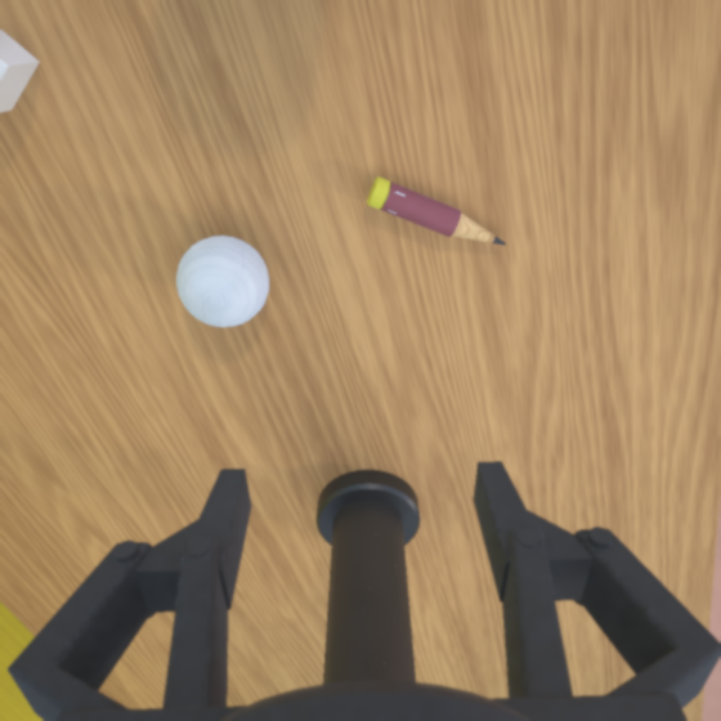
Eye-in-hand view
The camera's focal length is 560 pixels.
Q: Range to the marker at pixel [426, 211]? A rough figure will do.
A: roughly 340 mm
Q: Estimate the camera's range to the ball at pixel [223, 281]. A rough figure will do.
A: roughly 326 mm
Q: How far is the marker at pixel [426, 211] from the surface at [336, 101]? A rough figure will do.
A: roughly 82 mm
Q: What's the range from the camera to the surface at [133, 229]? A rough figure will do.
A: roughly 365 mm
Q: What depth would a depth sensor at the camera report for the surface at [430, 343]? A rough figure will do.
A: roughly 409 mm
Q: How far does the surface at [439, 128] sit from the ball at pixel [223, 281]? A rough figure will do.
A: roughly 157 mm
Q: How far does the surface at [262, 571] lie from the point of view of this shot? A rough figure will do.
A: roughly 543 mm
